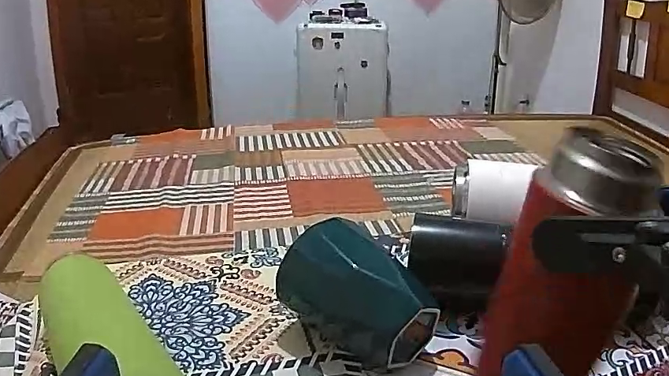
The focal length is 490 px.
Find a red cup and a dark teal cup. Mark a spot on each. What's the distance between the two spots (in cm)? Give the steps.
Red cup: pixel (556, 281), depth ≈ 16.1 cm
Dark teal cup: pixel (351, 297), depth ≈ 27.2 cm
Offset across the image ≈ 7.1 cm
Depth offset = 27.2 - 16.1 = 11.1 cm
Straight-line distance = √(offset across the image² + depth offset²) = √(7.1² + 11.1²) = 13.2 cm
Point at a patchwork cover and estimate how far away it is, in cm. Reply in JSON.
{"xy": [280, 187], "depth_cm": 101.8}
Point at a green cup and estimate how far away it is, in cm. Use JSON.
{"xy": [104, 312], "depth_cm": 24.7}
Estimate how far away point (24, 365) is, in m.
0.32
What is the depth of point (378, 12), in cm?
213.1
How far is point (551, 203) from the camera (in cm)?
16.1
